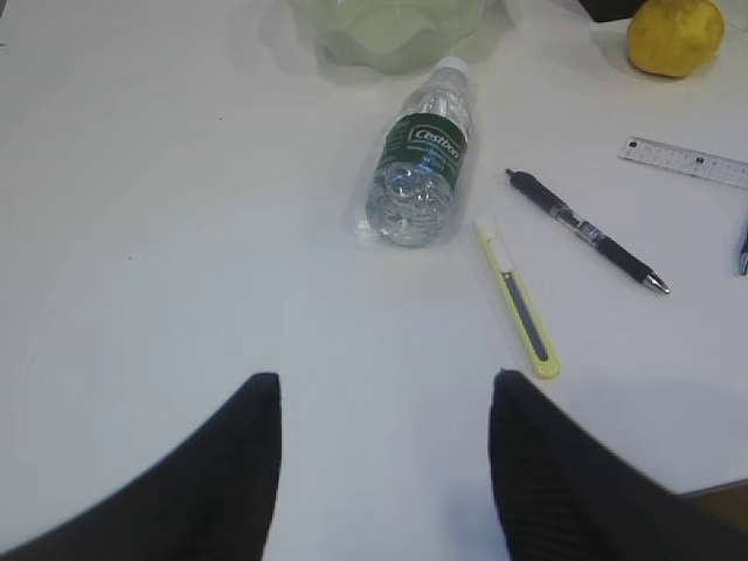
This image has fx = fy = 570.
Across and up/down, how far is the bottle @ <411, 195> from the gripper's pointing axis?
right: 2.1 cm / down: 2.5 cm
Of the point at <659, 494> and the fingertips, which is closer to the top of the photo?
the fingertips
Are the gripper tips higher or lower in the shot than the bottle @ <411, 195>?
lower
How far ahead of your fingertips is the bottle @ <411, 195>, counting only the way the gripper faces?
27.6 cm
